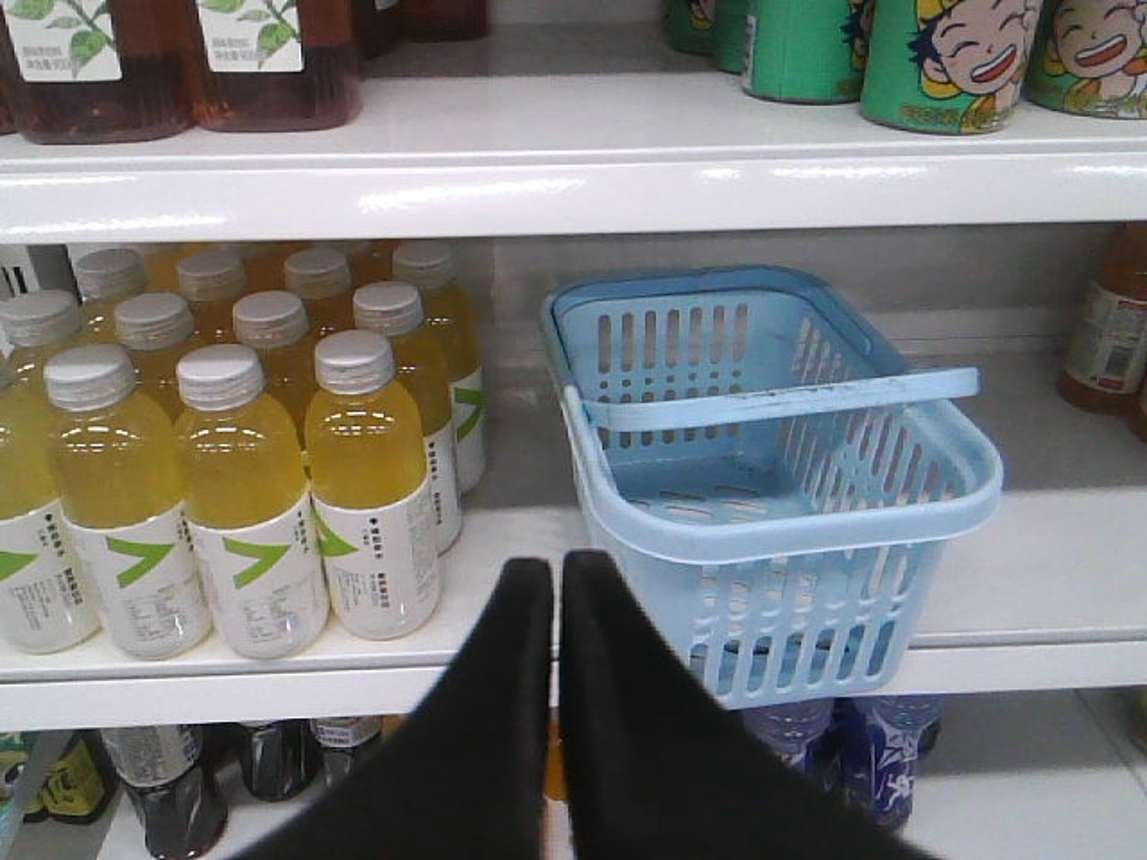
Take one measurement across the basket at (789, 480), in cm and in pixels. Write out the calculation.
Actual size ≈ 28.4 cm
Edges: (744, 269), (835, 695)
Apparent size = √((835 - 744)² + (695 - 269)²) = 436 px
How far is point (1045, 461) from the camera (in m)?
0.680
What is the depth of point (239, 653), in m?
0.512
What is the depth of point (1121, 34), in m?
0.386
